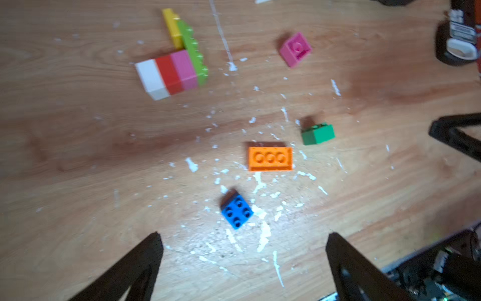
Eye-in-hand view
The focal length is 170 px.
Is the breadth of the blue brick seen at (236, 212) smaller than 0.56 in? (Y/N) N
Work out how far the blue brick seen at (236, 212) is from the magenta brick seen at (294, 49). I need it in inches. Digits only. 8.9
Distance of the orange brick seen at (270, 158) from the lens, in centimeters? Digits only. 23.9
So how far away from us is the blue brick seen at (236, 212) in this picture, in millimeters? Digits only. 214
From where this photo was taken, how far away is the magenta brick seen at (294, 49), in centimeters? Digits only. 24.3
